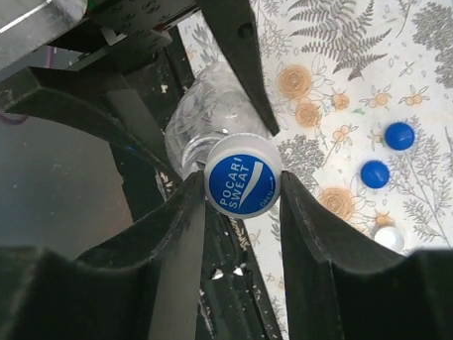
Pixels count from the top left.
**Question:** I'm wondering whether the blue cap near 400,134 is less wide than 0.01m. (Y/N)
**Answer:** N

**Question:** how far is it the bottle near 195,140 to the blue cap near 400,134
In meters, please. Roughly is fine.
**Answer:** 0.28

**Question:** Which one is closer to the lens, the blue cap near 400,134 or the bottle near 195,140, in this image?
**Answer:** bottle

